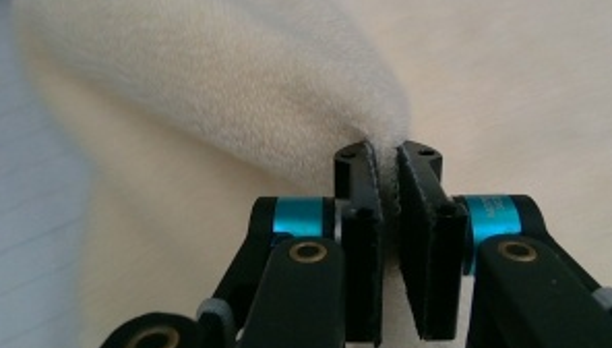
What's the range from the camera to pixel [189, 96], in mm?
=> about 163 mm
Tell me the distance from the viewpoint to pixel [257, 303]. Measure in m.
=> about 0.062 m
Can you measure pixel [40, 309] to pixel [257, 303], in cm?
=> about 16.0 cm
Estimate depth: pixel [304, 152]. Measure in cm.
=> about 14.9 cm
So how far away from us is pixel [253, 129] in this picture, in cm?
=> about 15.4 cm
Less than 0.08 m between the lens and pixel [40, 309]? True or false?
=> false
